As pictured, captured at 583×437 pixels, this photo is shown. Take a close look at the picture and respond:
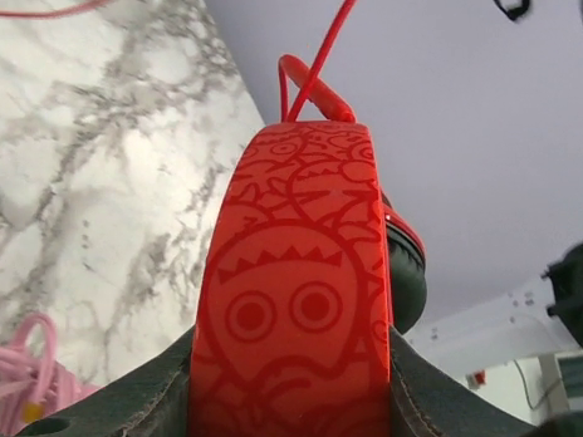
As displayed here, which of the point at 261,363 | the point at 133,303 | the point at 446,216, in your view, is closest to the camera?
the point at 261,363

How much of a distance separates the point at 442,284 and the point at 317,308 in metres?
0.855

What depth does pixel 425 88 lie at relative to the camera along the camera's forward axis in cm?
73.1

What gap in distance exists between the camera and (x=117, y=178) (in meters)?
0.493

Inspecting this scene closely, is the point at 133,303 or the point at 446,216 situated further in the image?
the point at 446,216

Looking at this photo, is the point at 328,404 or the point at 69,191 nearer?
the point at 328,404

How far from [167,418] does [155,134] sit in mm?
502

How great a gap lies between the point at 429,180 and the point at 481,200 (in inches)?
3.33

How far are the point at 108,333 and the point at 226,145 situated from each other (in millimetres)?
305

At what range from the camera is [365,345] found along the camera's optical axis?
0.316 feet

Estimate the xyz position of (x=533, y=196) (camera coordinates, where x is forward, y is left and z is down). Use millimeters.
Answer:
(773, -352, -32)

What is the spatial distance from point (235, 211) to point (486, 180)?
731 millimetres

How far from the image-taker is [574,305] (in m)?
0.447

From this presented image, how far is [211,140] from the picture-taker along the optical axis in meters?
0.647

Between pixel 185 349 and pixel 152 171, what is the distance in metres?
0.443

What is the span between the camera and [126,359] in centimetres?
44.9

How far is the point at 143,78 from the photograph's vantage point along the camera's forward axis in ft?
1.846

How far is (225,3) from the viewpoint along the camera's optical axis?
2.399 ft

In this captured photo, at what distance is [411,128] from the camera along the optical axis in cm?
76.9

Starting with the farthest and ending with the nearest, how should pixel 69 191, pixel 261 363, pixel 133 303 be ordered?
pixel 133 303 → pixel 69 191 → pixel 261 363

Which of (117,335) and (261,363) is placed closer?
(261,363)

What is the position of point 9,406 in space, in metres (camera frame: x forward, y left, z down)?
(0.340, 0.176, 0.118)

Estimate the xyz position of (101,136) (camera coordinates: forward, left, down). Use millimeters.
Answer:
(489, 165, -71)
